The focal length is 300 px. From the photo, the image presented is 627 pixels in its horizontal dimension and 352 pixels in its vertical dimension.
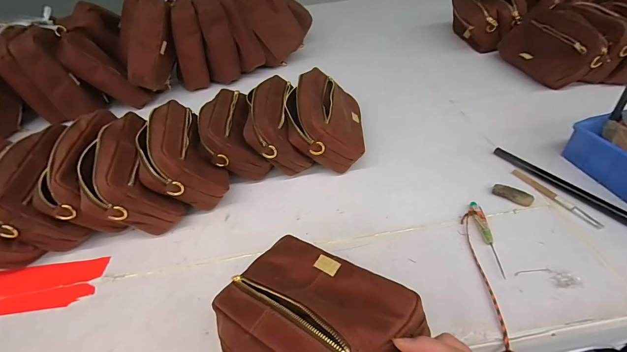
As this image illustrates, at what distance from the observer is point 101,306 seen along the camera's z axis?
385mm

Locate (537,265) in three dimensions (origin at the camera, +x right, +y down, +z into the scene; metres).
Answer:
(0.276, 0.111, 0.369)

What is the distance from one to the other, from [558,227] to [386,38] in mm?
745

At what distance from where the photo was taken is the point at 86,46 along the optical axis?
692 millimetres

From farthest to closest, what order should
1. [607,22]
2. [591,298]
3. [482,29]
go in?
[482,29] > [607,22] > [591,298]

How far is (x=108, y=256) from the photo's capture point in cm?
43.7

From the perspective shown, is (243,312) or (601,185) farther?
(601,185)

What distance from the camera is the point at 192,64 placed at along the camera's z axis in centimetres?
74.3

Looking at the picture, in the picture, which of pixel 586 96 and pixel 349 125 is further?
pixel 586 96

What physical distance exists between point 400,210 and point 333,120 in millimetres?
175

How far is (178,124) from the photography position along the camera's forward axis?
467 mm

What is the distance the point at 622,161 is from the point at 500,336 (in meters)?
0.320

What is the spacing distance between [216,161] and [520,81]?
70.8 cm

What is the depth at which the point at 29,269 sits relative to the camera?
0.437m

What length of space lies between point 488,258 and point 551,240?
96 mm

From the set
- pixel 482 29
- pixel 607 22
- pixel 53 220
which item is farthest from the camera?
pixel 482 29

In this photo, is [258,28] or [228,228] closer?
[228,228]

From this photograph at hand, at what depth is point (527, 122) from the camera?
1.930 feet

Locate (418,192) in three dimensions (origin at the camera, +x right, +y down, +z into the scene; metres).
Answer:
(0.169, 0.027, 0.481)

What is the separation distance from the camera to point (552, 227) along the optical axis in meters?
0.409

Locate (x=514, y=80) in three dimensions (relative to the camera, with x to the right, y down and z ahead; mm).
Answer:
(476, -227, 710)

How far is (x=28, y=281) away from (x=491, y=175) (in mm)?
711

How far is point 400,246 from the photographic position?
40.7cm
